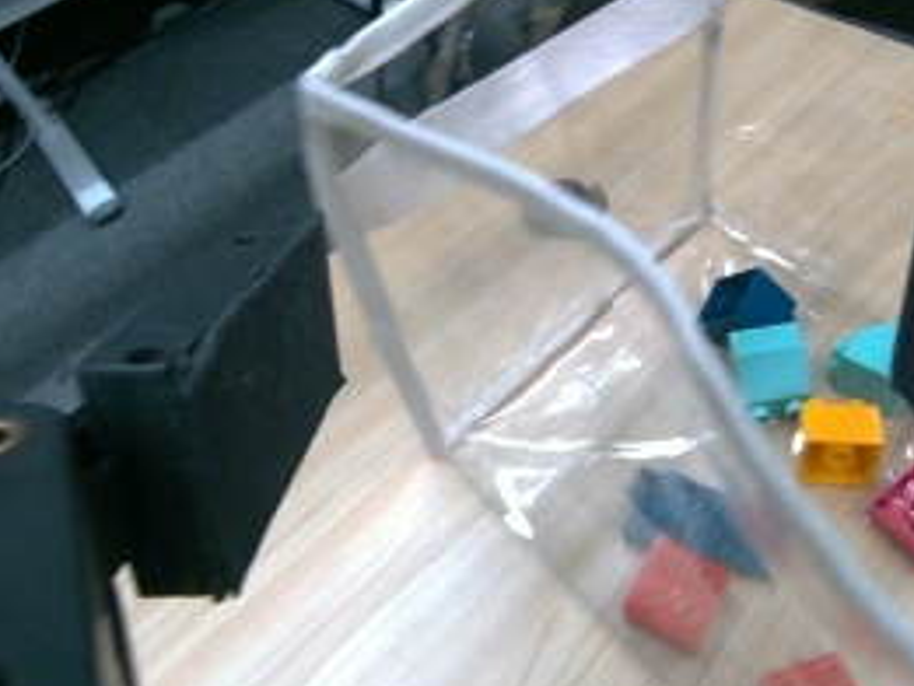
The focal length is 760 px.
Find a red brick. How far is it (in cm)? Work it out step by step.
Pixel: (677, 589)
Edge pixels: (655, 636), (699, 557)
Size in the image = √((699 - 655)² + (636 - 557)²) = 90 px
Physical size ≈ 3.4 cm
Depth = focal length · physical size / size in the image = 760 · 3.4 / 90 = 28.7 cm
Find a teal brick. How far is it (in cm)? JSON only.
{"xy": [772, 362], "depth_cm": 33.5}
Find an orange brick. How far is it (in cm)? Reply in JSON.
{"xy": [842, 442], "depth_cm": 30.5}
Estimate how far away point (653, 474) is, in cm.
34.1
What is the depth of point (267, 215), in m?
1.483
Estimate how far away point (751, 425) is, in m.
0.125
